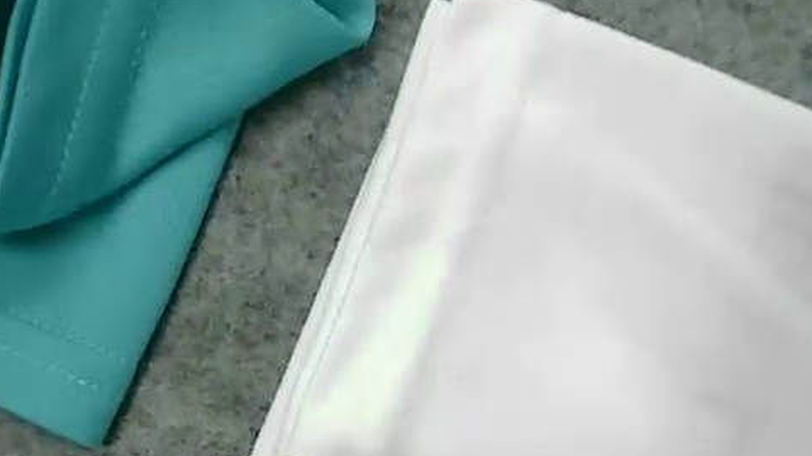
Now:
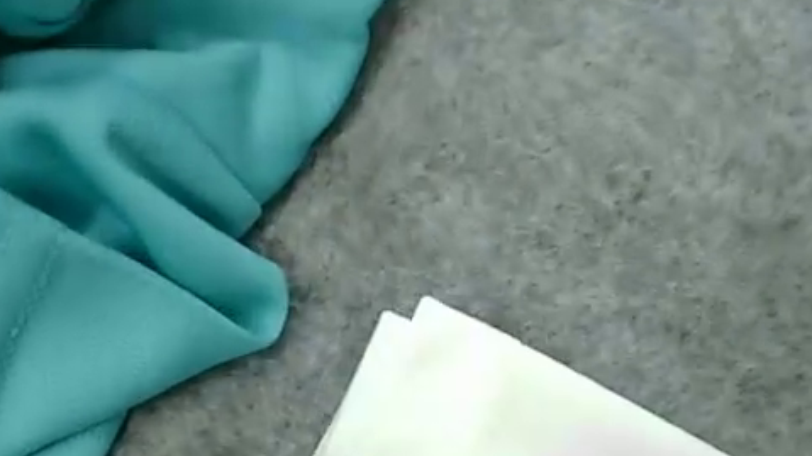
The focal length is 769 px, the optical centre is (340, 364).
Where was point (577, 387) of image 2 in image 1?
[653, 69]
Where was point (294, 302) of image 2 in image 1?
[382, 17]
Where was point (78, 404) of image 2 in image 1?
[201, 107]
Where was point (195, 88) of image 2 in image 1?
out of view
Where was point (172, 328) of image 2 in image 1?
[278, 25]
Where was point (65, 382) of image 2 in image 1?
[188, 84]
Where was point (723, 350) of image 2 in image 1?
[791, 24]
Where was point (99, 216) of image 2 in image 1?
out of view
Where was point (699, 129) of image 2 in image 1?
out of view
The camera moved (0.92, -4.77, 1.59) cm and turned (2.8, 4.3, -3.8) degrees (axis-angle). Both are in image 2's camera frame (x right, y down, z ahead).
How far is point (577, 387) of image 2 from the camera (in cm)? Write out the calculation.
Same point in image 1: (653, 69)
Lens distortion: small
Without the rotation = (653, 69) rotated by (-2.8, -4.3, 3.8) degrees = (600, 137)
Shift in y = 137 − 387 = -250 px
Pixels from centre = 137 − 364 = -227 px
Depth = (focal length × move down − pixels from centre × move ahead) ÷ shift = (769 × (-4.77) − (-227) × 1.59) ÷ (-250) = (-3668.13 − (-360.93)) ÷ (-250) = -3307.2 ÷ (-250) = 13.2 cm
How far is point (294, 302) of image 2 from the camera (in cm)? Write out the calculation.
Same point in image 1: (382, 17)
Lens distortion: small
Without the rotation = (382, 17) rotated by (-2.8, -4.3, 3.8) degrees = (345, 64)
Shift in y = 64 − 302 = -238 px
Pixels from centre = 64 − 364 = -300 px
Depth = (focal length × move down − pixels from centre × move ahead) ÷ shift = (769 × (-4.77) − (-300) × 1.59) ÷ (-238) = (-3668.13 − (-477)) ÷ (-238) = -3191.13 ÷ (-238) = 13.4 cm
